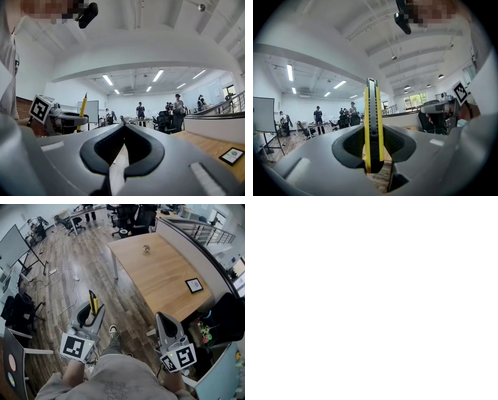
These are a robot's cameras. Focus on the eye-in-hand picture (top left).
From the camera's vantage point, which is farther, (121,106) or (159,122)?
(121,106)

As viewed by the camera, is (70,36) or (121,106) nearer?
(70,36)

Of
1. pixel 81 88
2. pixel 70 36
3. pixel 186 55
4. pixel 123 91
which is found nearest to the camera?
pixel 186 55

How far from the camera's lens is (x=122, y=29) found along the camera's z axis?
5.021ft

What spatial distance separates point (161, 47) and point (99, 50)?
154.4 centimetres

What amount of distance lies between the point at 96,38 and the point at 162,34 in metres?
1.980

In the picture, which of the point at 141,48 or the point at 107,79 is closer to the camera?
the point at 141,48

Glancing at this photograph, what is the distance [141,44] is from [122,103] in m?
5.187

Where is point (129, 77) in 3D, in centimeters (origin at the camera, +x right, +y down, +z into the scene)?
(49.7, -139.5, 456.3)

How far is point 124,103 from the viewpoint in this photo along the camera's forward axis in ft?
20.235

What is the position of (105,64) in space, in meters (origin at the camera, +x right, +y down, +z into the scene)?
(-0.386, -0.725, 1.376)

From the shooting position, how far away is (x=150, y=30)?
55.23 inches

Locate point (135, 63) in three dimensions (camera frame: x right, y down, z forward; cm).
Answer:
(26.4, -71.7, 131.0)

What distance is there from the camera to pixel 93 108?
9.342ft

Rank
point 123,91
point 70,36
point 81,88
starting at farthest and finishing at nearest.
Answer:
point 123,91, point 81,88, point 70,36

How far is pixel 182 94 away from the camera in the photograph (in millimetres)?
5620

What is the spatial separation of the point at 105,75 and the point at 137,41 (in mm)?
2131

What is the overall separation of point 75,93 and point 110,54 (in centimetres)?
278.0

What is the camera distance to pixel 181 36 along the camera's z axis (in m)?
1.255

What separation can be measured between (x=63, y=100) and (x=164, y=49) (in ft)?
12.656

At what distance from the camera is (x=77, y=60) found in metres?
1.544

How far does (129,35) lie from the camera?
4.738 ft

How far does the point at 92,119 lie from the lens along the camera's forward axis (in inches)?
109.77
